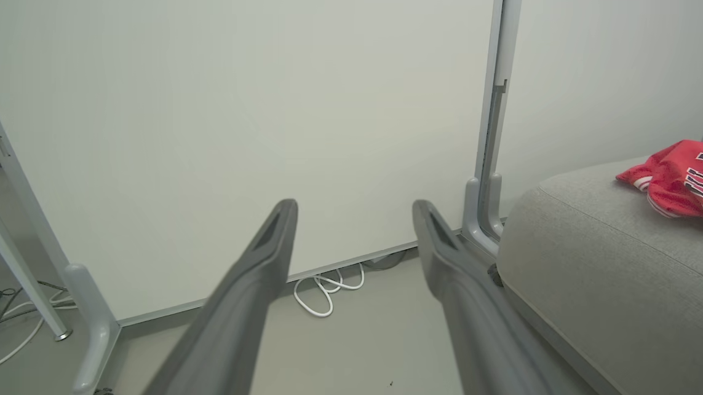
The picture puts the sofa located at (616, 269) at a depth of sixteen inches.
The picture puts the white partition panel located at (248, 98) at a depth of twenty-three inches.
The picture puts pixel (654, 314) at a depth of fourteen inches.
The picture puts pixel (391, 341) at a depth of twenty-seven inches.
